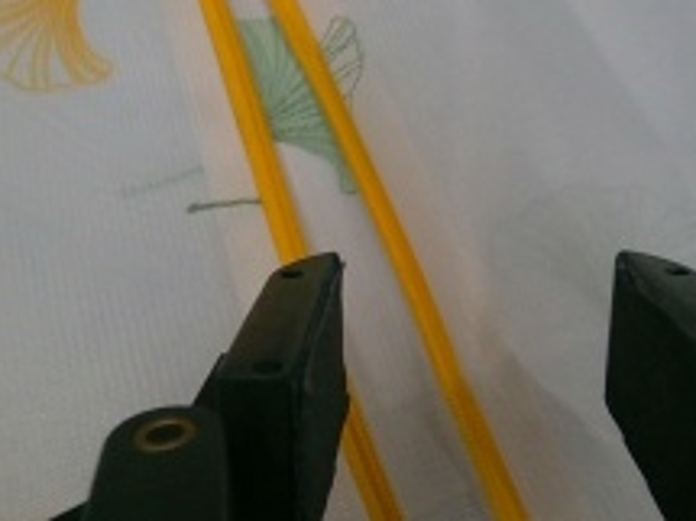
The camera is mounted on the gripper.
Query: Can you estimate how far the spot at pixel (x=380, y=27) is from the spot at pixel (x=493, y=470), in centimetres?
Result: 10.3 centimetres
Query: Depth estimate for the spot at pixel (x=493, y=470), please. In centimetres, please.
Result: 12.7 centimetres
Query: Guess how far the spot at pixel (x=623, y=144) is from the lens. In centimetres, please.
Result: 15.6 centimetres
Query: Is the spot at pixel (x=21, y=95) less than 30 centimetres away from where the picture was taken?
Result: yep
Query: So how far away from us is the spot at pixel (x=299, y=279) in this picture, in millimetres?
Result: 94 millimetres
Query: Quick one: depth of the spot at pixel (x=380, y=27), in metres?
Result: 0.166 metres
